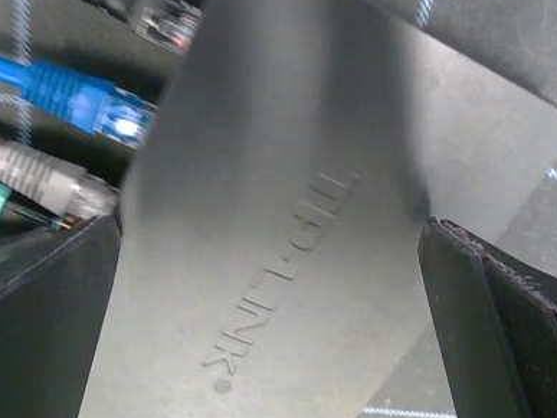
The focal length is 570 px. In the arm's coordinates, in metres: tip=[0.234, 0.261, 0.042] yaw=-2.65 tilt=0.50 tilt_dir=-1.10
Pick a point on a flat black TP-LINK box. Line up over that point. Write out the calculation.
Flat black TP-LINK box: at (304, 185)
Spot straight below the gripper: (266, 228)
Offset right in the image: about 0.009 m
Offset up in the image: about 0.013 m
Image right, in the arm's axes = (cos(yaw), sin(yaw)) = (cos(-2.65), sin(-2.65)) = (-0.882, -0.472)
Image up, in the arm's axes = (-sin(yaw), cos(yaw)) = (0.472, -0.882)
Move = offset right * image right + offset up * image up = 0.009 * (-0.882, -0.472) + 0.013 * (0.472, -0.882) = (-0.002, -0.016) m
Goal = tip + move = (0.234, 0.261) + (-0.002, -0.016) = (0.232, 0.245) m
Length of the move = sqrt((-0.002)^2 + (-0.016)^2) = 0.016 m
Lined up already (within 0.02 m)? 0.016 < 0.02, so yes
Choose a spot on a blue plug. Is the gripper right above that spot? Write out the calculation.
Blue plug: at (95, 103)
Spot straight below the gripper: (266, 228)
Offset right in the image: about -0.045 m
Offset up in the image: about 0.033 m
Image right, in the arm's axes = (cos(yaw), sin(yaw)) = (cos(-2.65), sin(-2.65)) = (-0.882, -0.472)
Image up, in the arm's axes = (-sin(yaw), cos(yaw)) = (0.472, -0.882)
Move = offset right * image right + offset up * image up = -0.045 * (-0.882, -0.472) + 0.033 * (0.472, -0.882) = (0.055, -0.008) m
Goal = tip + move = (0.234, 0.261) + (0.055, -0.008) = (0.289, 0.253) m
Length of the move = sqrt(0.055^2 + (-0.008)^2) = 0.056 m
Lined up (within 0.02 m)? 0.056 >= 0.02, so no
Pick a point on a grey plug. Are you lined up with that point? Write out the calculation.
Grey plug: at (52, 180)
Spot straight below the gripper: (266, 228)
Offset right in the image: about -0.060 m
Offset up in the image: about 0.011 m
Image right, in the arm's axes = (cos(yaw), sin(yaw)) = (cos(-2.65), sin(-2.65)) = (-0.882, -0.472)
Image up, in the arm's axes = (-sin(yaw), cos(yaw)) = (0.472, -0.882)
Move = offset right * image right + offset up * image up = -0.060 * (-0.882, -0.472) + 0.011 * (0.472, -0.882) = (0.058, 0.019) m
Goal = tip + move = (0.234, 0.261) + (0.058, 0.019) = (0.292, 0.280) m
Length of the move = sqrt(0.058^2 + 0.019^2) = 0.061 m
Lined up (within 0.02 m)? 0.061 >= 0.02, so no
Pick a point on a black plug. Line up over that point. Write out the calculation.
Black plug: at (153, 7)
Spot straight below the gripper: (266, 228)
Offset right in the image: about -0.028 m
Offset up in the image: about 0.057 m
Image right, in the arm's axes = (cos(yaw), sin(yaw)) = (cos(-2.65), sin(-2.65)) = (-0.882, -0.472)
Image up, in the arm's axes = (-sin(yaw), cos(yaw)) = (0.472, -0.882)
Move = offset right * image right + offset up * image up = -0.028 * (-0.882, -0.472) + 0.057 * (0.472, -0.882) = (0.052, -0.037) m
Goal = tip + move = (0.234, 0.261) + (0.052, -0.037) = (0.286, 0.224) m
Length of the move = sqrt(0.052^2 + (-0.037)^2) = 0.064 m
Lined up already (within 0.02 m)? 0.064 >= 0.02, so no
